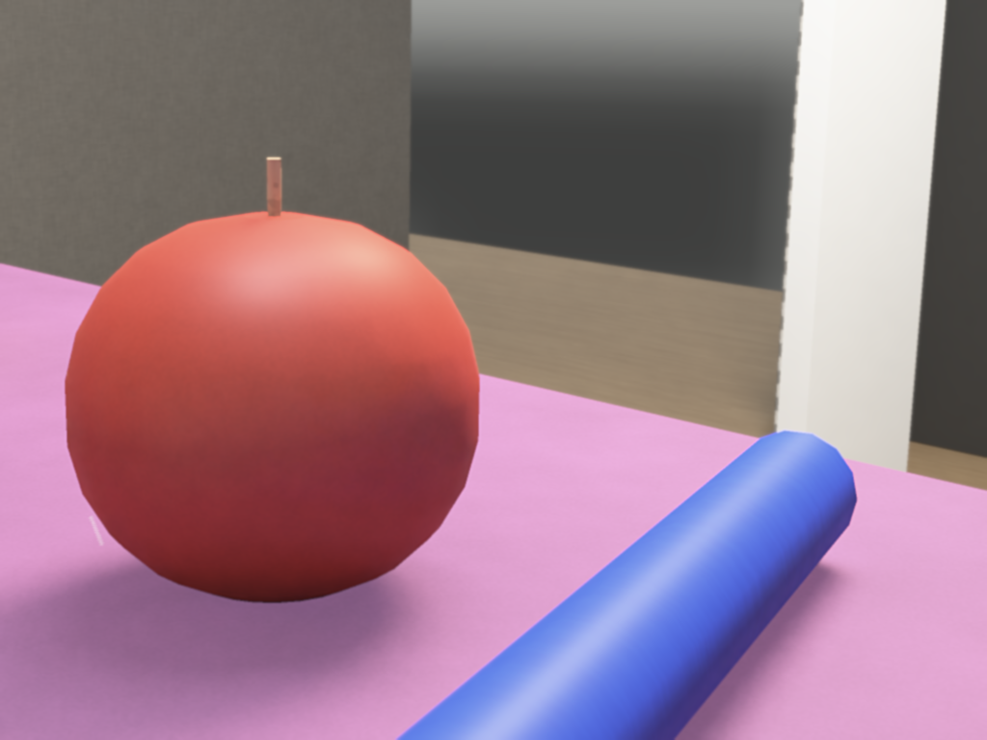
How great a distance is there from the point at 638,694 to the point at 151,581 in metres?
0.123

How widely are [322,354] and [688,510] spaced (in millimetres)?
66

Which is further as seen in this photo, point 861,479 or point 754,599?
point 861,479

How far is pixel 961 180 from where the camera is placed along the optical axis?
3.351 m

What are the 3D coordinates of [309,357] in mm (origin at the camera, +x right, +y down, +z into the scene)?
(-29, -2, 253)

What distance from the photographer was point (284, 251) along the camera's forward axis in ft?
0.862

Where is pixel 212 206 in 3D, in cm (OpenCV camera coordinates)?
(-83.6, -48.6, 469.0)

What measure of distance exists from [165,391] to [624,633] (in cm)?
8.7

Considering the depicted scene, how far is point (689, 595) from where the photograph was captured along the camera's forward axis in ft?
0.750

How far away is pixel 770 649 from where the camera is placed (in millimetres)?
269

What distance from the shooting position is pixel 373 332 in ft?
0.848

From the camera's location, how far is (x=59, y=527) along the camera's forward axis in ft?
1.061

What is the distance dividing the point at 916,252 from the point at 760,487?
1.415m

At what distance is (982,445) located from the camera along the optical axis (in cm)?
340.8

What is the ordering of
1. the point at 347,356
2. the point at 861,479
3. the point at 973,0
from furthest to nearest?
1. the point at 973,0
2. the point at 861,479
3. the point at 347,356

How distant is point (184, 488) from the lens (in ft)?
0.833

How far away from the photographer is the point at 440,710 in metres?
0.187

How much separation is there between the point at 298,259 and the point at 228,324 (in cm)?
1.7

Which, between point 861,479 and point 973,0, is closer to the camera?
point 861,479

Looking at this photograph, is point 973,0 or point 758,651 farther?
point 973,0

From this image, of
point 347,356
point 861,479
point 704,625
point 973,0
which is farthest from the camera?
point 973,0

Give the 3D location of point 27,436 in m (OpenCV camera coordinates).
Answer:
(-0.115, 0.017, 0.390)

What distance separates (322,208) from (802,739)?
499.7 cm
